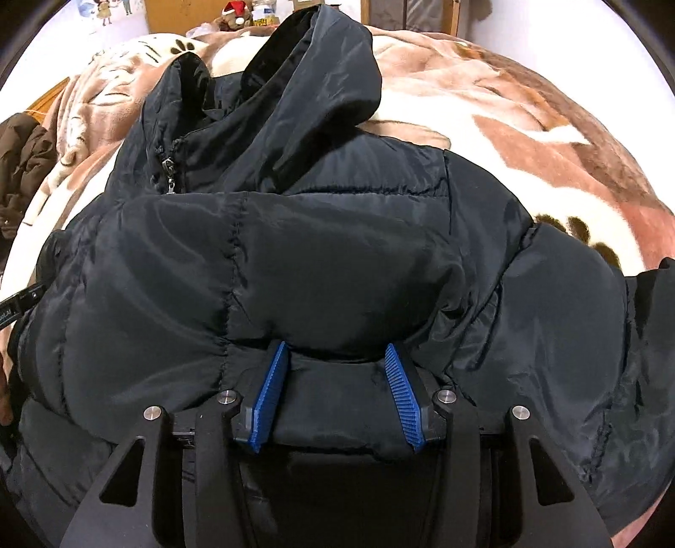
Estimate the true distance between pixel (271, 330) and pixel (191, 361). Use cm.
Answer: 3.6 cm
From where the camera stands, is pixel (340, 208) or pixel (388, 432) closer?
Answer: pixel (388, 432)
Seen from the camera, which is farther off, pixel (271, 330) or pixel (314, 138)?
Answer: pixel (314, 138)
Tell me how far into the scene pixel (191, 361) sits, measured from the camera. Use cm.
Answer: 8.9 cm
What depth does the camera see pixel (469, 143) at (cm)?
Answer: 19.3 cm
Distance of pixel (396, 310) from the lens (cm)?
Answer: 9.1 cm
